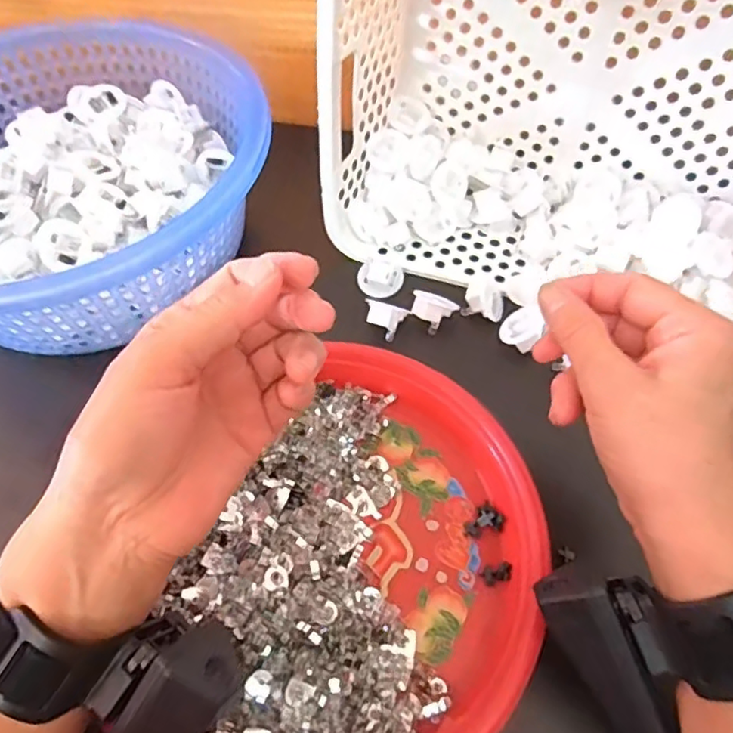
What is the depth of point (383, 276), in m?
0.420
